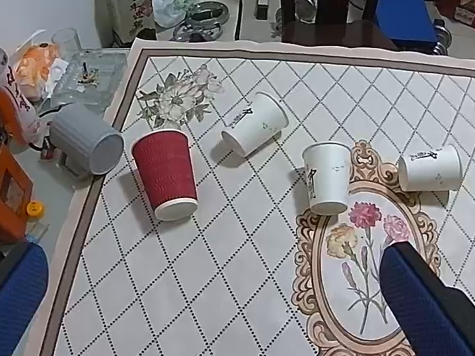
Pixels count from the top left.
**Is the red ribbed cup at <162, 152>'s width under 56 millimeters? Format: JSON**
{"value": false}

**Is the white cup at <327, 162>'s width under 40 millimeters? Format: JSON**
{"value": false}

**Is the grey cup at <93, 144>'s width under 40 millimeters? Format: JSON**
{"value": false}

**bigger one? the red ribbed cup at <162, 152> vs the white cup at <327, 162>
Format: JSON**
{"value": "red ribbed cup"}

